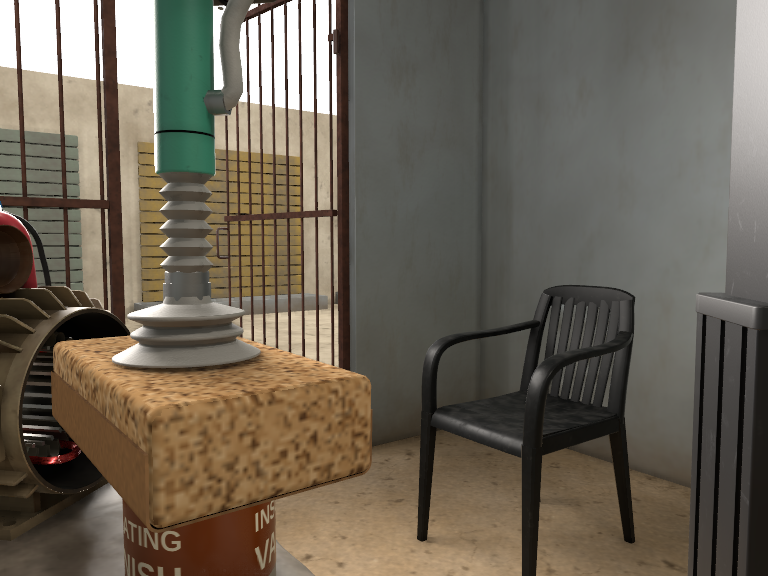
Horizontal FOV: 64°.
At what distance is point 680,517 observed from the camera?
2.119 m

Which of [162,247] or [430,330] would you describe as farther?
[430,330]

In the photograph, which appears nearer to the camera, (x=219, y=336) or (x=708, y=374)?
(x=219, y=336)

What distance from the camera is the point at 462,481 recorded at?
2.446 m

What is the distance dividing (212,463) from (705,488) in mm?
455

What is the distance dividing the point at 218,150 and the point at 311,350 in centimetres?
421.0

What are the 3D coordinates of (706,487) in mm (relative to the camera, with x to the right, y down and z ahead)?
(250, 155, 472)

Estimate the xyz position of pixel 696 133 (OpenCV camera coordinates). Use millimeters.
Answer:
(1179, -583, 2296)

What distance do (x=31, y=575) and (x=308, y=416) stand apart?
0.294 metres

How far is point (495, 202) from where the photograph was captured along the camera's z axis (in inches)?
123.17

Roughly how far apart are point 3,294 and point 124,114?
8.272 m

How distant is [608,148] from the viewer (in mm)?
2596

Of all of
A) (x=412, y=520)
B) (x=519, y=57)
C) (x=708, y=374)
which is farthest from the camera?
(x=519, y=57)

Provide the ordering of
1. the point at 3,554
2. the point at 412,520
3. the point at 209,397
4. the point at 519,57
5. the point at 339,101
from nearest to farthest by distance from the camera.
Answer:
1. the point at 209,397
2. the point at 3,554
3. the point at 412,520
4. the point at 339,101
5. the point at 519,57

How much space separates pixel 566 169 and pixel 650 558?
5.398ft

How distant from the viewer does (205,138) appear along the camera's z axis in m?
0.185

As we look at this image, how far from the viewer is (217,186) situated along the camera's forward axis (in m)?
8.502

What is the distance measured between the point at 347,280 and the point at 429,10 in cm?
136.2

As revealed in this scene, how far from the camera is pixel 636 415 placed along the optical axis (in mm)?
2545

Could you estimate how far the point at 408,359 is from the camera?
2969 millimetres

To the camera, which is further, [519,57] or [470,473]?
[519,57]

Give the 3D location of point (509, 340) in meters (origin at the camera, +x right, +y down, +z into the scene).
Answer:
(0.637, 0.267, 3.093)

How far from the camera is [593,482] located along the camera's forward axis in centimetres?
243.3
